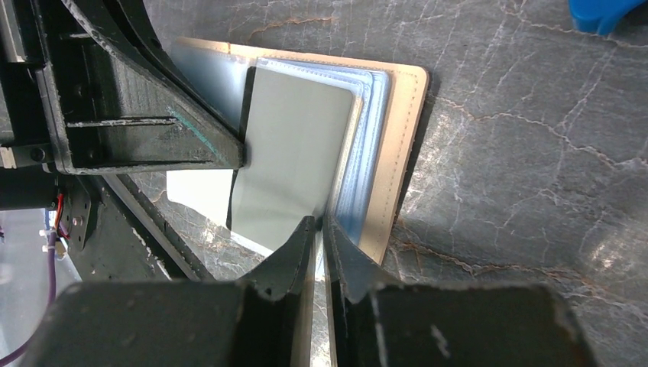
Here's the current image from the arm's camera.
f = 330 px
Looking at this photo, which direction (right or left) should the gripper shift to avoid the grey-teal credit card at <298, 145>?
right
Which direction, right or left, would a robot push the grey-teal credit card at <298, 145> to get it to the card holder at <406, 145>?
right
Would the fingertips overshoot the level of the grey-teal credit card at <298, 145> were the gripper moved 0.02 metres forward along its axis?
nope
